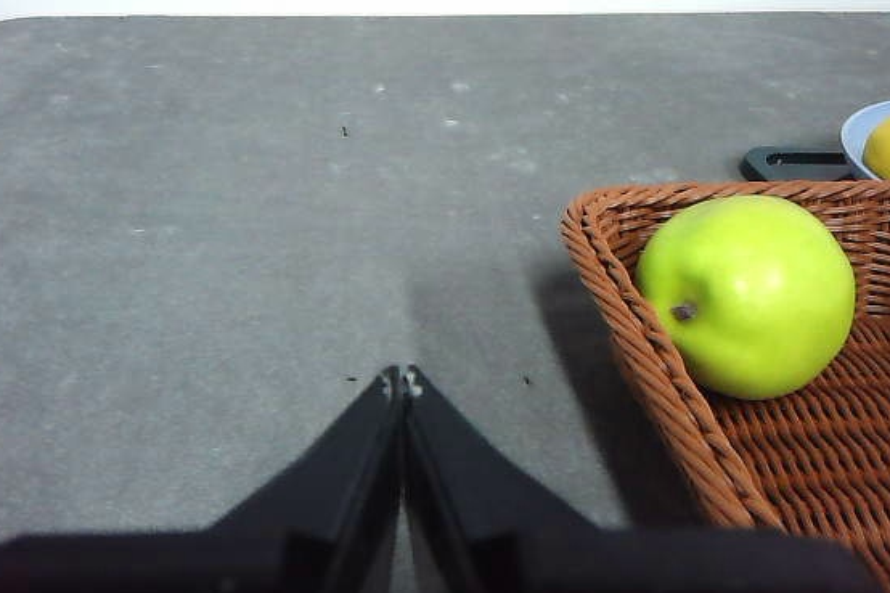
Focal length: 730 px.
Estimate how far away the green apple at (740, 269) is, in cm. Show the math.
Actual size ≈ 7.2 cm
Edge pixels: (700, 203), (808, 381)
Size in the image = √((808 - 700)² + (381 - 203)²) = 208 px
Depth = focal length × actual size / size in the image = 730 × 7.2 / 208 = 25.3 cm
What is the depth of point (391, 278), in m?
0.366
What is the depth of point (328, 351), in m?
0.320
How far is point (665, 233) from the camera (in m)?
0.270
